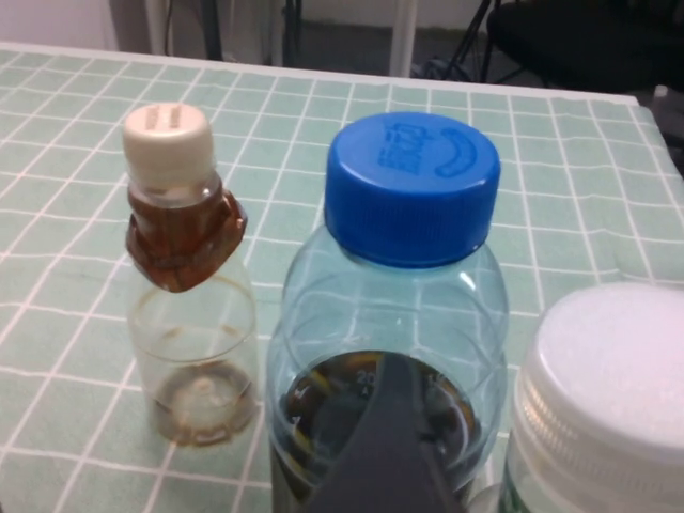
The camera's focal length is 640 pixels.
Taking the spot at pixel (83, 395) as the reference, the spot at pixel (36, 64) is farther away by 0.273 m.
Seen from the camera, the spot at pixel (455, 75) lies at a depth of 2.183 m.
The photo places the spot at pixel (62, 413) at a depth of 0.326 m.
